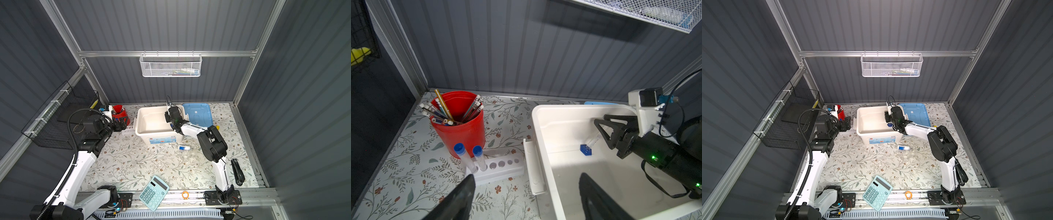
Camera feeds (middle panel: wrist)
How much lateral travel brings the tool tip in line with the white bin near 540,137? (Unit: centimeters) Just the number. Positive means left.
-3.0
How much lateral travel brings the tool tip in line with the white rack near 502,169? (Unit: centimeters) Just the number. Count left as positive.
5.7
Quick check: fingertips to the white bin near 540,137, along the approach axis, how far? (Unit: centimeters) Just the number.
13.2
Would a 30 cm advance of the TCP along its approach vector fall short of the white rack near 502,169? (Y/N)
N.
